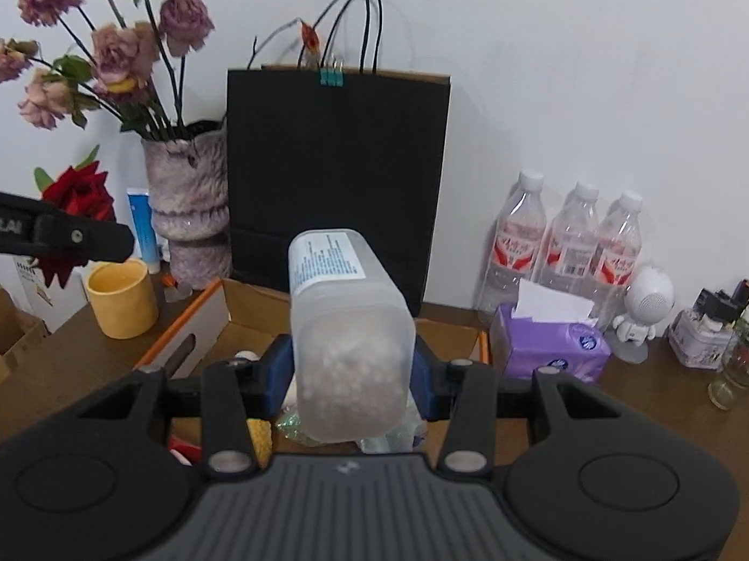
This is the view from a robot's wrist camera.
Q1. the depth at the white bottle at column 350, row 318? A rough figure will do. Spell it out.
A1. Twelve centimetres

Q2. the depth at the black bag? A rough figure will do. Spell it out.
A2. Forty-three centimetres

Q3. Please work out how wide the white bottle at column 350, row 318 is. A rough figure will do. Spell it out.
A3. Four centimetres

